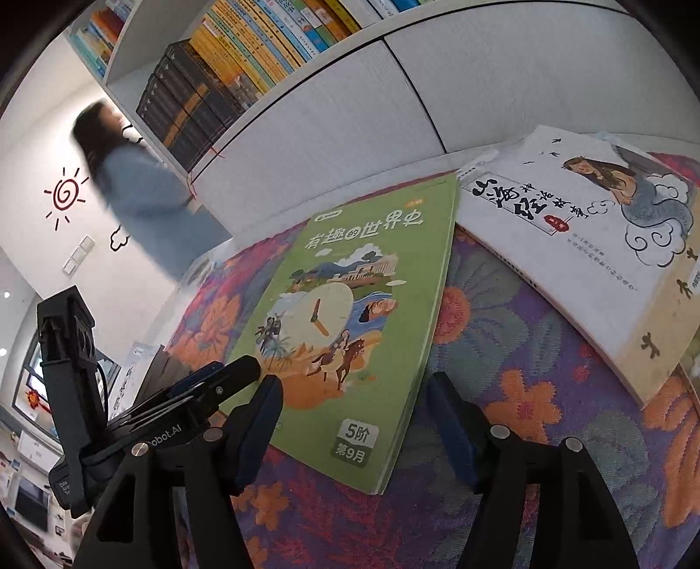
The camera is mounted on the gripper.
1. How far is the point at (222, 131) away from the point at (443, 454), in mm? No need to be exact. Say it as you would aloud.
Five hundred twenty-three millimetres
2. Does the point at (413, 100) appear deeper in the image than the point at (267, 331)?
Yes
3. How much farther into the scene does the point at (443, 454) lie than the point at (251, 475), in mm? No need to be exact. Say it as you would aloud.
Twenty-seven millimetres
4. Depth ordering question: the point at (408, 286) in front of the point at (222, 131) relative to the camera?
Yes
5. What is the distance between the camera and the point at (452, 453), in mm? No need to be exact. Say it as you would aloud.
Seventy-seven millimetres
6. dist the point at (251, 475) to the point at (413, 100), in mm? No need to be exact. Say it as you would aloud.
Three hundred fifty-eight millimetres
